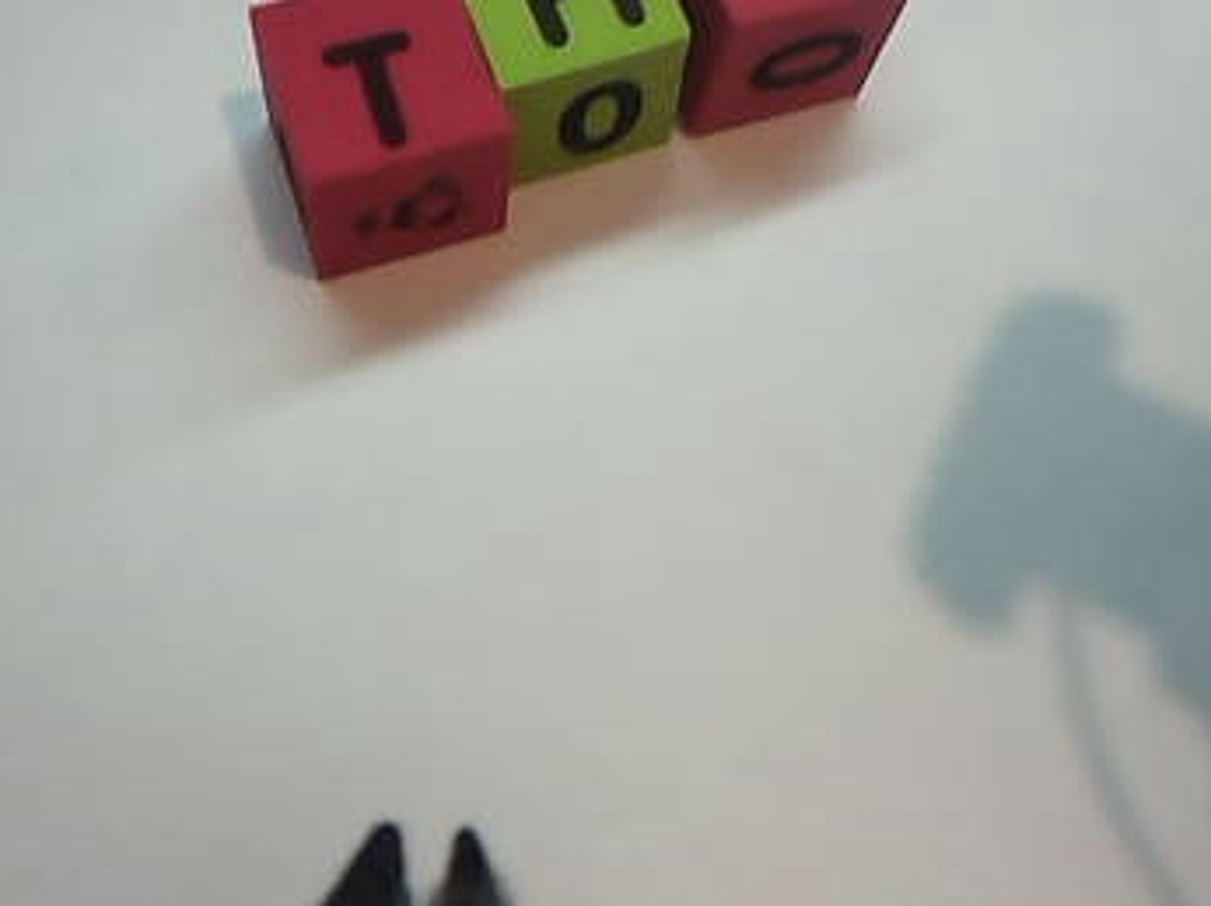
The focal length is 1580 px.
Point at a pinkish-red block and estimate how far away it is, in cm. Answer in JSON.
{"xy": [393, 127], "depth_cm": 36.5}
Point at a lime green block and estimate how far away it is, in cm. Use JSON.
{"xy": [572, 5], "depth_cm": 38.3}
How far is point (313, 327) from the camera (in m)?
0.395
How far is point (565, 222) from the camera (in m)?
0.413
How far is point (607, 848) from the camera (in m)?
0.346
